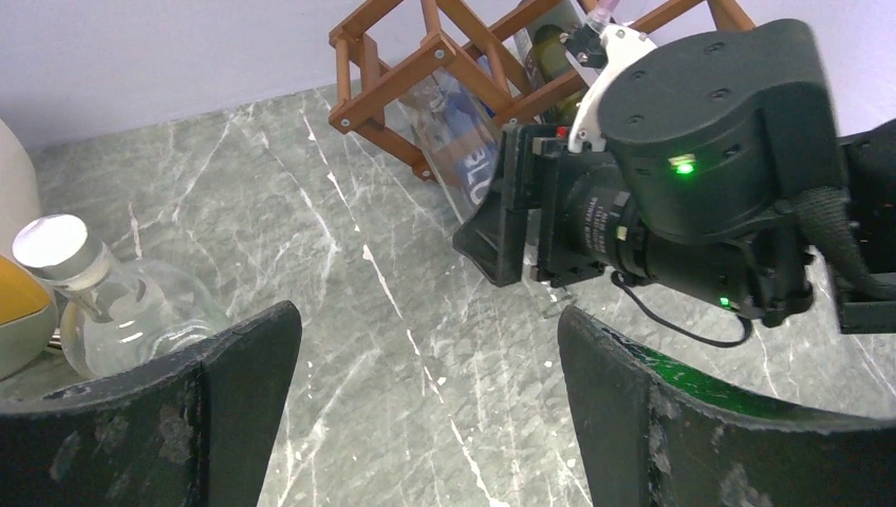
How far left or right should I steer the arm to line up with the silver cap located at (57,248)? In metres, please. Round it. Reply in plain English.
To be in line with the silver cap located at (57,248), the fingertips should slide 0.19 metres left.
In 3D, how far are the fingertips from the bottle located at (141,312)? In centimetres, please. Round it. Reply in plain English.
The bottle located at (141,312) is located 24 centimetres from the end effector's fingertips.
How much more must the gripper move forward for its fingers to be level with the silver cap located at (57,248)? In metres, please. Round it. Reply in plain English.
The remaining forward travel before the fingers are even with the silver cap located at (57,248) is 0.06 metres.
